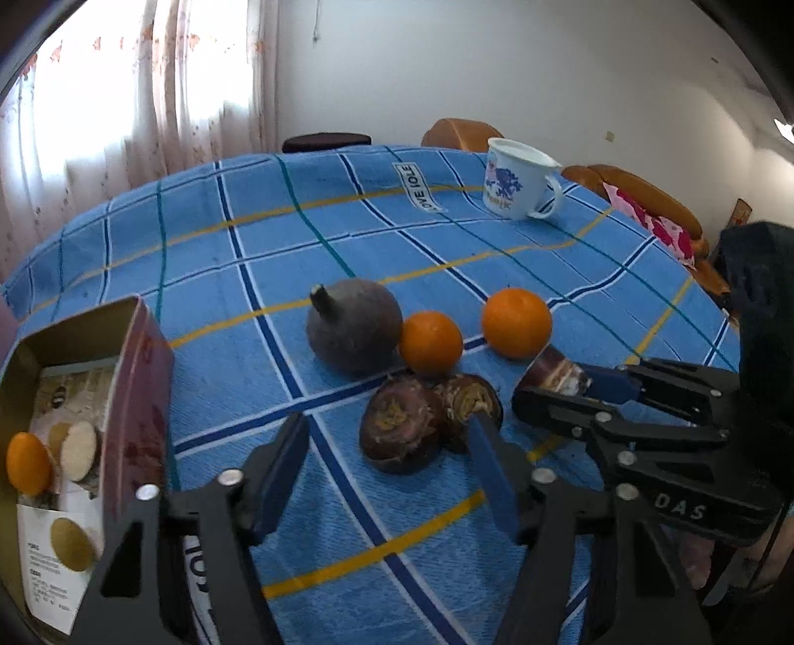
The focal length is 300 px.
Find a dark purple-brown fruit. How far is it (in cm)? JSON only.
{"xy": [403, 415], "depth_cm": 12.0}
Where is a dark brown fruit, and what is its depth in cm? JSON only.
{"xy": [354, 323], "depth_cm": 13.9}
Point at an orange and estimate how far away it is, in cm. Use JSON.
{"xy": [516, 319], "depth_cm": 16.6}
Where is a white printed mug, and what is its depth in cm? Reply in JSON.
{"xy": [519, 171], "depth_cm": 30.8}
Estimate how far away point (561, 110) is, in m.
1.64
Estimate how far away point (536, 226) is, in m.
0.35
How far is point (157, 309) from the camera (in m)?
0.19
